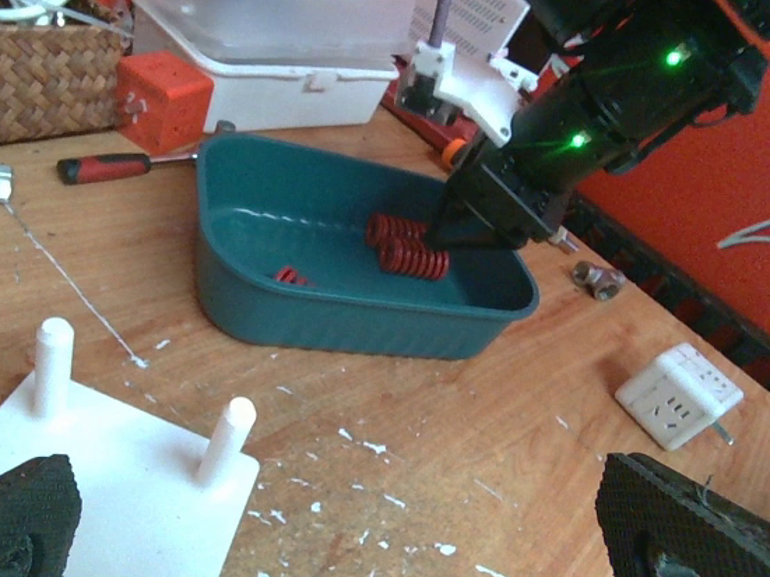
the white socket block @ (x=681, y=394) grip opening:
7 cm
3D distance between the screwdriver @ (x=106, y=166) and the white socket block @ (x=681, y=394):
45 cm
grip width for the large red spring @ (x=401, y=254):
3 cm
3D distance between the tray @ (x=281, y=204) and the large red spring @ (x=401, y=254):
10 cm
